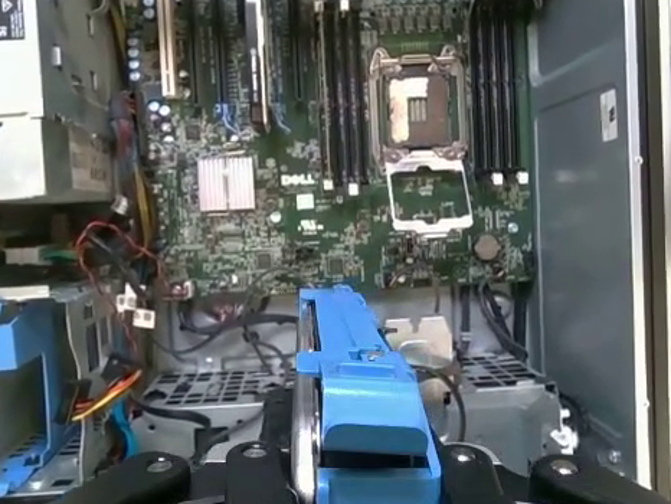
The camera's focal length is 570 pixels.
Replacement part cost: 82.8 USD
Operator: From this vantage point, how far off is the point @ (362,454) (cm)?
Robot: 10.6 cm
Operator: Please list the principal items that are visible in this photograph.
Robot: The photograph shows a green circuit board with slots and a processor socket, a pale heat sink, assorted cables, metal casing, and blue and black parts.
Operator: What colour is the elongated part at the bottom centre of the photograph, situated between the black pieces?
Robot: The elongated part is bright blue.
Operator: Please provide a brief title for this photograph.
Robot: Interior of an open computer case
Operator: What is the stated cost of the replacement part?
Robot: The stated cost of the replacement part is 82.8 USD.
